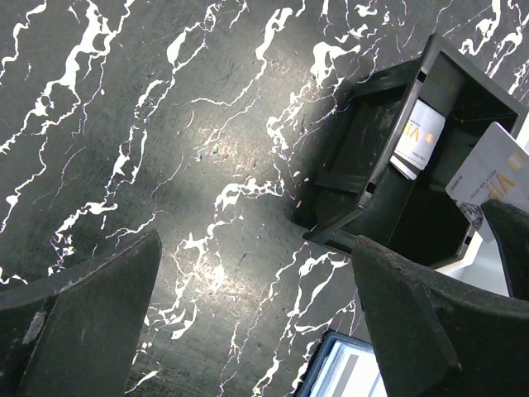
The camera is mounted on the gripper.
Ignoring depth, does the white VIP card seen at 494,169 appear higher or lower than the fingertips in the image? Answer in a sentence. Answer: In the image, the white VIP card seen at 494,169 appears higher than the fingertips.
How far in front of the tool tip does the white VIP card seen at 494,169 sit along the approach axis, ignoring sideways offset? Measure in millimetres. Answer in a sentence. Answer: Along the tool axis, the white VIP card seen at 494,169 sits beyond the tool tip by 72 mm.
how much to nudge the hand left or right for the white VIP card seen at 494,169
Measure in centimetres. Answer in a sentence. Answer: I need to move sideways to line up with the white VIP card seen at 494,169, and the move is 15.7 cm right.
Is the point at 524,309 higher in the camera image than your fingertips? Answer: No.
